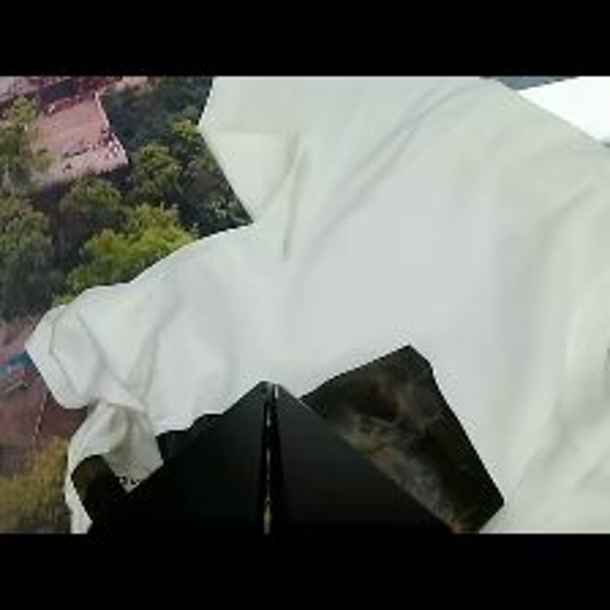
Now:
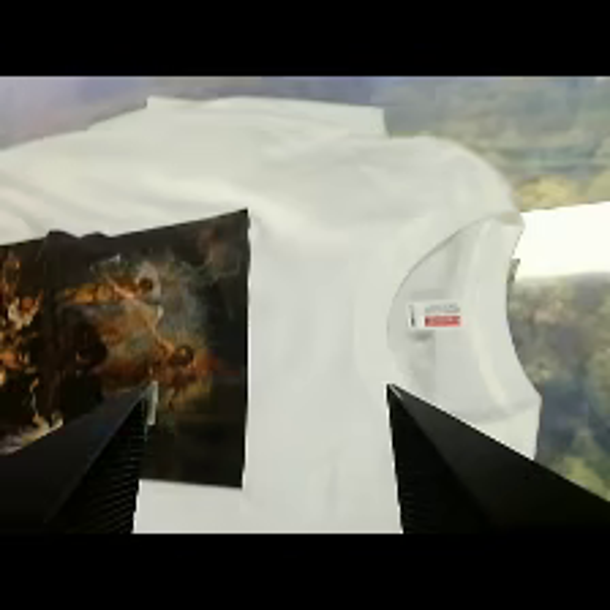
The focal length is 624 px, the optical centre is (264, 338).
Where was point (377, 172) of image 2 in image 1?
out of view
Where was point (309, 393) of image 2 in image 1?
[258, 204]
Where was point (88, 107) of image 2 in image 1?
out of view
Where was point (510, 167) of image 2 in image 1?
out of view
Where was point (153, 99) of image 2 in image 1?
out of view
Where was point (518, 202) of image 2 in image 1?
out of view
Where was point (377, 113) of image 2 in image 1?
out of view
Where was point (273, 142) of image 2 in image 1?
out of view
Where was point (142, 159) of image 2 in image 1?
out of view
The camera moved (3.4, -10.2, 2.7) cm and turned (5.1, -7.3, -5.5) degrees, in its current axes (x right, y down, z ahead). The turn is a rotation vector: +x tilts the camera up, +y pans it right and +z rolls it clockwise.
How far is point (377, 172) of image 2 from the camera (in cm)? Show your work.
Match in image 1: out of view, so can't triangulate
Depth ≈ 49.5 cm
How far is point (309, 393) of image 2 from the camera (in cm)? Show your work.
Match in image 1: (258, 204)
Lens distortion: small
Corrected for the turn = (258, 204) rotated by (-5.1, 7.3, 5.5) degrees = (347, 264)
Shift in y = 264 - 393 = -129 px
Pixels from centre = 264 - 338 = -74 px
Depth = (focal length × move down - pixels from centre × move ahead) / shift = (624 × (-10.2) - (-74) × 2.7) / (-129) = (-6364.8 - (-199.8)) / (-129) = -6165 / (-129) = 47.8 cm
